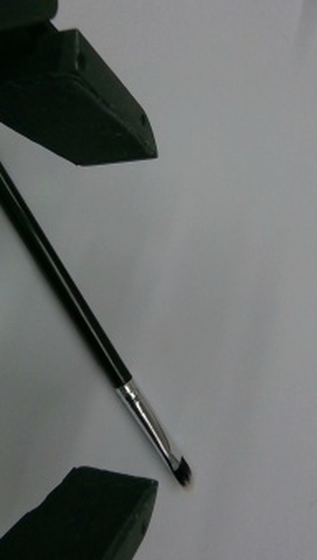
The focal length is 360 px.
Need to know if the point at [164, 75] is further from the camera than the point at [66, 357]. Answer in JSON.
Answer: {"result": true}
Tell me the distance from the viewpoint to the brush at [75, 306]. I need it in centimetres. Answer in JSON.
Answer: {"result_cm": 12.7}
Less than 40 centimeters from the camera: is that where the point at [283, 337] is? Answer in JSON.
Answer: {"result": true}
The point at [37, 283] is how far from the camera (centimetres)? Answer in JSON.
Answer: {"result_cm": 12.5}
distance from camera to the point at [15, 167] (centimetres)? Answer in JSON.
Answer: {"result_cm": 12.4}
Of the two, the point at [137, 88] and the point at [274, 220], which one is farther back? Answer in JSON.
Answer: {"result": "point at [274, 220]"}
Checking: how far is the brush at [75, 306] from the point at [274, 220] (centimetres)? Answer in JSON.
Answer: {"result_cm": 11.1}
